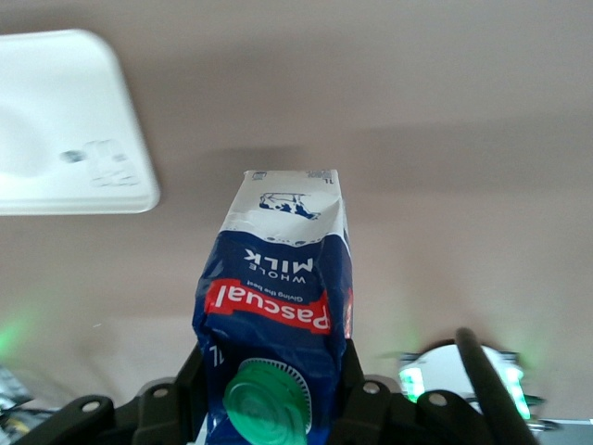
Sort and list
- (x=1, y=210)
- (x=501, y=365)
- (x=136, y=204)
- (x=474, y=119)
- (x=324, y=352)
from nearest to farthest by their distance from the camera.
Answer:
(x=324, y=352) < (x=474, y=119) < (x=136, y=204) < (x=1, y=210) < (x=501, y=365)

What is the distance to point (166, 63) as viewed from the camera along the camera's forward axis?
0.379 m

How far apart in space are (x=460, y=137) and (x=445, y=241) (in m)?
0.144

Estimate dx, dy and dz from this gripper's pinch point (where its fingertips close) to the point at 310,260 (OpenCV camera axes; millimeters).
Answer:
(17, -42, 10)

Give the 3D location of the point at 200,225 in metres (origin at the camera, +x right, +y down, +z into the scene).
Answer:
(-0.136, 0.003, 0.499)

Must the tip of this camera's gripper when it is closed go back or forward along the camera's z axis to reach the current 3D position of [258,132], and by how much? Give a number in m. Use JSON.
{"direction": "forward", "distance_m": 0.249}

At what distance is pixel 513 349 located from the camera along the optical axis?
22.91 inches

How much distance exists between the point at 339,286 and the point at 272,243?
45 millimetres

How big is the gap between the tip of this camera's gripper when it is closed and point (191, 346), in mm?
561

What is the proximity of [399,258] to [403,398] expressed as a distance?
1.298 feet

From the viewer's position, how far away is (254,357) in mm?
135

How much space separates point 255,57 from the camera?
367 millimetres

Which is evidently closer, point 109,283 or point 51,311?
point 109,283

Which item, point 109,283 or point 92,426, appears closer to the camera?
point 92,426

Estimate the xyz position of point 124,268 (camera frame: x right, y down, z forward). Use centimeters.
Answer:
(-27.5, 7.0, 56.5)

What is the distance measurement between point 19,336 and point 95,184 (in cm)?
46.5

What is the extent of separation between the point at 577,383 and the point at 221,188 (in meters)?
0.682

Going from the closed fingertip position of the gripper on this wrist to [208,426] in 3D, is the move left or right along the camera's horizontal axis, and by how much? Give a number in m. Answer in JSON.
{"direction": "left", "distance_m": 0.023}

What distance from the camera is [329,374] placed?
0.131 meters

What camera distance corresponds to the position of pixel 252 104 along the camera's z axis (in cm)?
39.5

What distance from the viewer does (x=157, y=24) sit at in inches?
14.12

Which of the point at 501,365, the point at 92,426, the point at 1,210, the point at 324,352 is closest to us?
the point at 92,426

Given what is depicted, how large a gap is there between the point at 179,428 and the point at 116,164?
1.406 ft

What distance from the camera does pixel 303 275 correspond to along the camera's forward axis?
164mm

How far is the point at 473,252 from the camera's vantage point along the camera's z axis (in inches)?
18.82

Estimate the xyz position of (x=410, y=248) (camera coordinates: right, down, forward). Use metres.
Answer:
(0.152, 0.034, 0.486)

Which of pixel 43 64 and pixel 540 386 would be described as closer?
pixel 43 64
